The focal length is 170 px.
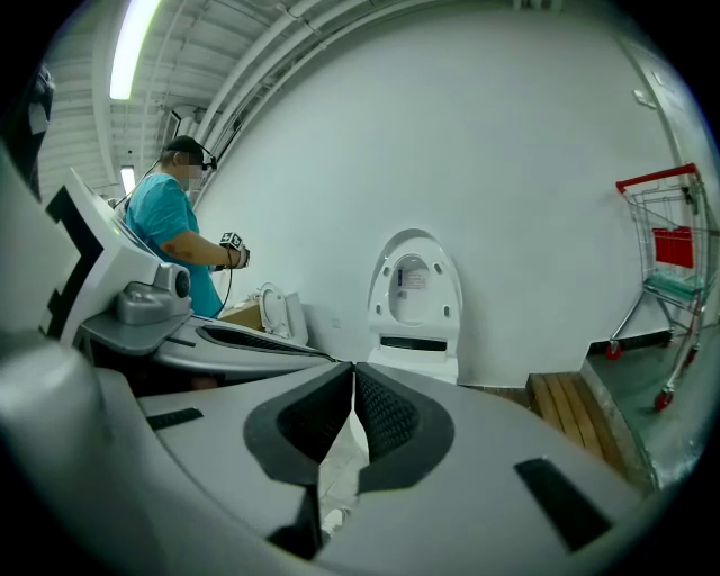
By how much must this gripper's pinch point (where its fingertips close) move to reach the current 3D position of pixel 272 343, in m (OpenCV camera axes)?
(-0.060, -0.005, 0.017)

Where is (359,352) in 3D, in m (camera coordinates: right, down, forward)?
(0.017, 0.507, 1.186)

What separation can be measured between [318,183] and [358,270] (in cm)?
65.6

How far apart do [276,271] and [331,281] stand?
652mm

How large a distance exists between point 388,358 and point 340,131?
1370 mm

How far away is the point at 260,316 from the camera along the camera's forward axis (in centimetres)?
133.1

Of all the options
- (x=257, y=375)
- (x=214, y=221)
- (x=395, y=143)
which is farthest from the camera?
(x=214, y=221)

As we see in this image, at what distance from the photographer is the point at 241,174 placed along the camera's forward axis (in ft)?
5.094

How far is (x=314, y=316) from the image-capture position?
1.329 meters

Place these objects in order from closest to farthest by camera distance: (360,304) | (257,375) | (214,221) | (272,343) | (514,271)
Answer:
(257,375), (272,343), (514,271), (360,304), (214,221)

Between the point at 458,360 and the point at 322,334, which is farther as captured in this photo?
the point at 322,334

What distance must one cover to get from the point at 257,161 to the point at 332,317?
1.710 metres

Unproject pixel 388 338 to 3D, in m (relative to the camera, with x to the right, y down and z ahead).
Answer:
(0.150, 0.263, 0.784)

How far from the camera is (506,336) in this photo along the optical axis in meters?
0.676

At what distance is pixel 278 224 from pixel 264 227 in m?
0.232

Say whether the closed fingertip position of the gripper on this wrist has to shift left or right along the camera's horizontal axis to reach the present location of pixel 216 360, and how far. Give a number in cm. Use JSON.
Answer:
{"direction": "left", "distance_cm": 5.0}

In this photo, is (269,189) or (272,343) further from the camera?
(269,189)

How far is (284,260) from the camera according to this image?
4.556ft

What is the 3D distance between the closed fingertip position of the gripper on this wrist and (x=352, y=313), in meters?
1.037

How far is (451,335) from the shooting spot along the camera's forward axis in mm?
635

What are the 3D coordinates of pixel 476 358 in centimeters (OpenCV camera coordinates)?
(64.8, 41.0, 77.4)

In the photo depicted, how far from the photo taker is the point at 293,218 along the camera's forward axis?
1.241 meters

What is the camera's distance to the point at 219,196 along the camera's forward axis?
1.943m

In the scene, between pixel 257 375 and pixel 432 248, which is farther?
pixel 432 248

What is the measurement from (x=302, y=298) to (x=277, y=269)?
1.262ft

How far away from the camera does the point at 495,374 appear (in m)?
0.730

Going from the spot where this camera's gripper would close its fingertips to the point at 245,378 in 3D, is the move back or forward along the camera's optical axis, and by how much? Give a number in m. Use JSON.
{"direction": "back", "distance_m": 0.048}
